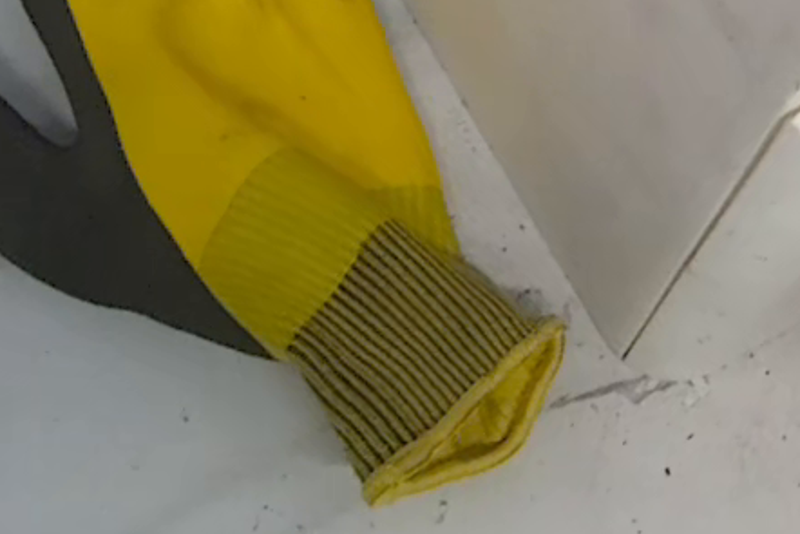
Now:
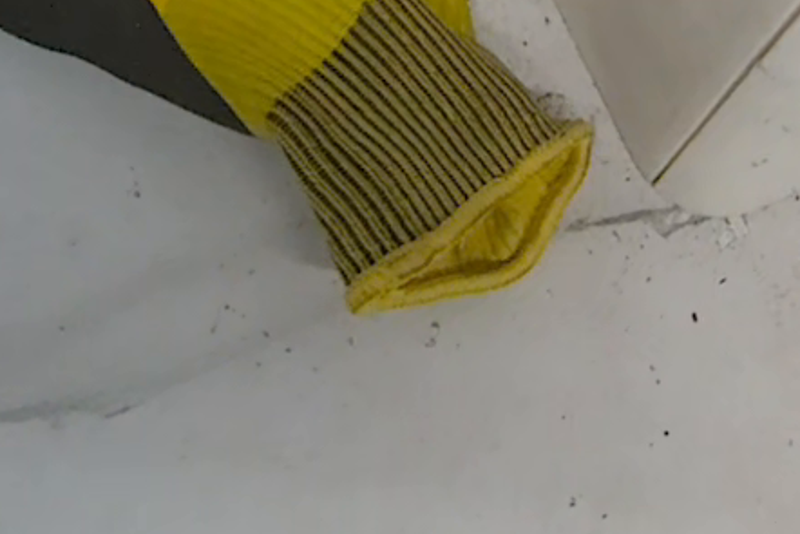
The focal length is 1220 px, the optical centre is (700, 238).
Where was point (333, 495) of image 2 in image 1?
out of view
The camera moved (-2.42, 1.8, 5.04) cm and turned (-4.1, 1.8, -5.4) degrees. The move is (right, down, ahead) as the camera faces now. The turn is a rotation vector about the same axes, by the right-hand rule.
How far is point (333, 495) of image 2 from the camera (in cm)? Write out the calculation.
Same point in image 1: out of view, so can't triangulate
Estimated depth ≈ 27.4 cm
